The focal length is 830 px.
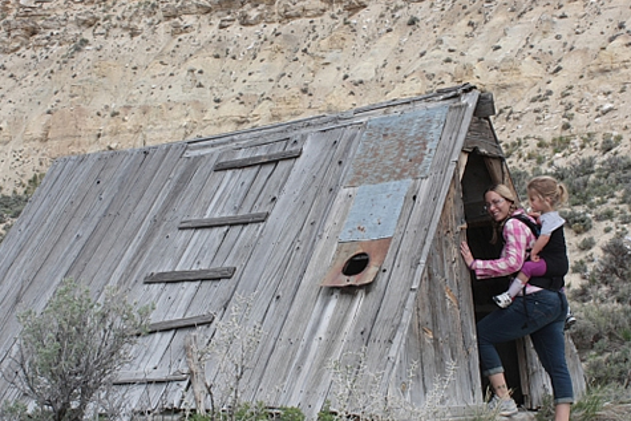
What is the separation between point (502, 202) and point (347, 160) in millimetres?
1391

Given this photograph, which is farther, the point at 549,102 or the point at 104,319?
the point at 549,102

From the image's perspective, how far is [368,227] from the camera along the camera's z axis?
20.6ft

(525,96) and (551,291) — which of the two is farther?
(525,96)

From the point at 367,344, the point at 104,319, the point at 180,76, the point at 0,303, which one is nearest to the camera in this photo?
the point at 104,319

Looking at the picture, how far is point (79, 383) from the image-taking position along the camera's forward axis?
3.27 m

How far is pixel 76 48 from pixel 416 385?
29.0 meters

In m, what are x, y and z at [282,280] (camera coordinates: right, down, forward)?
(-0.26, 0.54, 6.38)

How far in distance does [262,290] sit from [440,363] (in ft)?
4.81

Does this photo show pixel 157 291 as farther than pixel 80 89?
No

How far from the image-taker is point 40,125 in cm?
2960

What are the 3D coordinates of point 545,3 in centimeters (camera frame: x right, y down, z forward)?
(675, -608, 2435)

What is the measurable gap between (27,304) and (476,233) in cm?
439

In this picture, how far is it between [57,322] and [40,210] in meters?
6.30

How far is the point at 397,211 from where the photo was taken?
20.5ft

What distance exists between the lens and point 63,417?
10.9 feet

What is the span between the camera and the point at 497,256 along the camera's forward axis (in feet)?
25.0

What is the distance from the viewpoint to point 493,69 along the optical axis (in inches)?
917

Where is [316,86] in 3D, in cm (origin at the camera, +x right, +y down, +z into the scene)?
(4, -386, 2605)

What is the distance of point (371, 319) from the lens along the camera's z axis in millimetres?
5760

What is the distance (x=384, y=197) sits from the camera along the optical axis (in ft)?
21.0

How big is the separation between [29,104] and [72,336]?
29.4 meters

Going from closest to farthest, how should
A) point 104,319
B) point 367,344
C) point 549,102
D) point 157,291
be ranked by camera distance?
1. point 104,319
2. point 367,344
3. point 157,291
4. point 549,102
